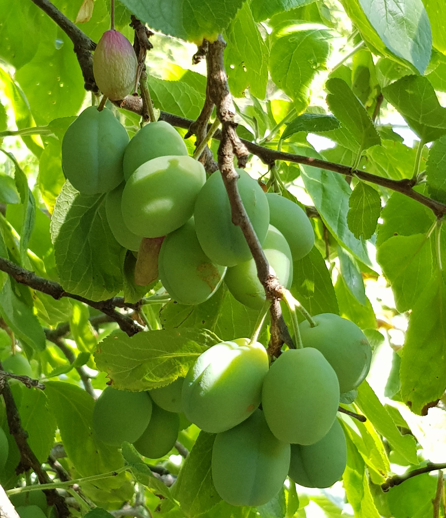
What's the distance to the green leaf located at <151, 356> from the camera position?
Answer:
38.5 cm, roughly.
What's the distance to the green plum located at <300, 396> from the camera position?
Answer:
32.6 cm, roughly.
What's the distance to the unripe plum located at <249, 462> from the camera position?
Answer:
34.6 cm, roughly.
